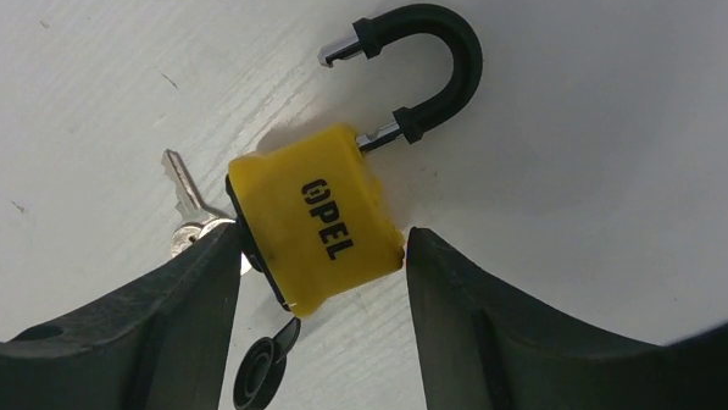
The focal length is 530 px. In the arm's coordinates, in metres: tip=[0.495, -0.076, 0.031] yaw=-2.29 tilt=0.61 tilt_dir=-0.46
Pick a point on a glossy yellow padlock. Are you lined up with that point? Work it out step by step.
Glossy yellow padlock: at (323, 244)
Going straight down, the gripper lands at: (322, 234)
Offset right in the image ≈ 0.001 m
Offset up in the image ≈ 0.000 m
Image right, in the arm's axes = (cos(yaw), sin(yaw)) = (cos(-2.29), sin(-2.29)) = (-0.659, -0.752)
Image up, in the arm's axes = (-sin(yaw), cos(yaw)) = (0.752, -0.659)
Move = offset right × image right + offset up × image up = 0.001 × (-0.659, -0.752) + 0.000 × (0.752, -0.659) = (-0.001, -0.001) m
New position = tip + move = (0.495, -0.076) + (-0.001, -0.001) = (0.494, -0.077) m
Distance to move = √((-0.001)² + (-0.001)²) = 0.001 m
Lined up (within 0.02 m)? 0.001 < 0.02, so yes
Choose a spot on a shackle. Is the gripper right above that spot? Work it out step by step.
Shackle: at (417, 18)
Going straight down, the gripper lands at: (322, 234)
Offset right in the image ≈ 0.024 m
Offset up in the image ≈ 0.059 m
Image right, in the arm's axes = (cos(yaw), sin(yaw)) = (cos(-2.29), sin(-2.29)) = (-0.659, -0.752)
Image up, in the arm's axes = (-sin(yaw), cos(yaw)) = (0.752, -0.659)
Move = offset right × image right + offset up × image up = 0.024 × (-0.659, -0.752) + 0.059 × (0.752, -0.659) = (0.029, -0.057) m
New position = tip + move = (0.495, -0.076) + (0.029, -0.057) = (0.524, -0.133) m
Distance to move = √(0.029² + (-0.057)²) = 0.064 m
Lined up (within 0.02 m)? 0.064 ≥ 0.02, so no
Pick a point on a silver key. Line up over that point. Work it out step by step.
Silver key: at (198, 214)
Going straight down, the gripper lands at: (322, 234)
Offset right in the image ≈ -0.047 m
Offset up in the image ≈ -0.005 m, ignoring height (the point only appears above the landing spot because of the viewpoint)
Image right, in the arm's axes = (cos(yaw), sin(yaw)) = (cos(-2.29), sin(-2.29)) = (-0.659, -0.752)
Image up, in the arm's axes = (-sin(yaw), cos(yaw)) = (0.752, -0.659)
Move = offset right × image right + offset up × image up = -0.047 × (-0.659, -0.752) + (-0.005) × (0.752, -0.659) = (0.027, 0.039) m
New position = tip + move = (0.495, -0.076) + (0.027, 0.039) = (0.522, -0.037) m
Distance to move = √(0.027² + 0.039²) = 0.047 m
Already lined up (within 0.02 m)? 0.047 ≥ 0.02, so no
